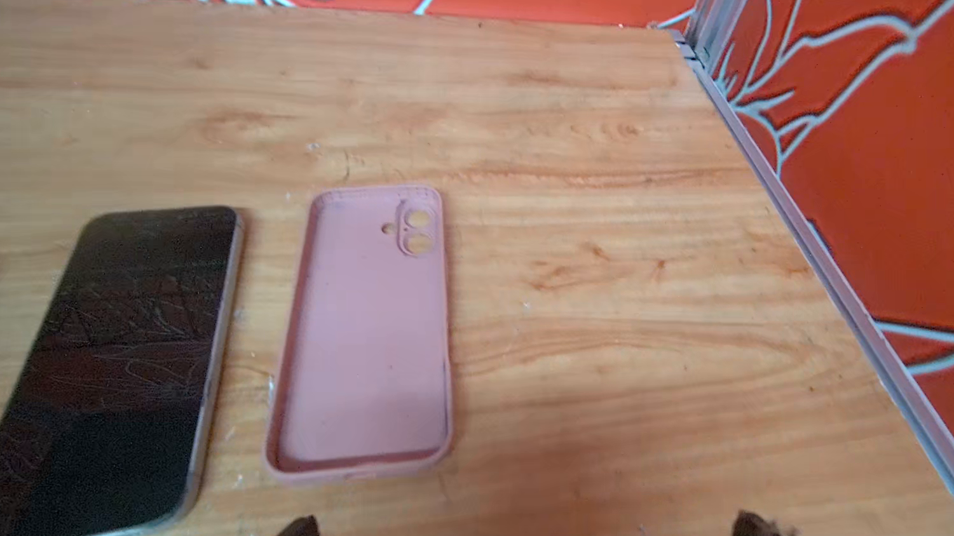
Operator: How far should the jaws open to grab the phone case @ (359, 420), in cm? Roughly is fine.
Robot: I'd estimate 7 cm.
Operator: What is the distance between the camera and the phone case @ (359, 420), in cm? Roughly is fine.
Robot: It's about 18 cm away.
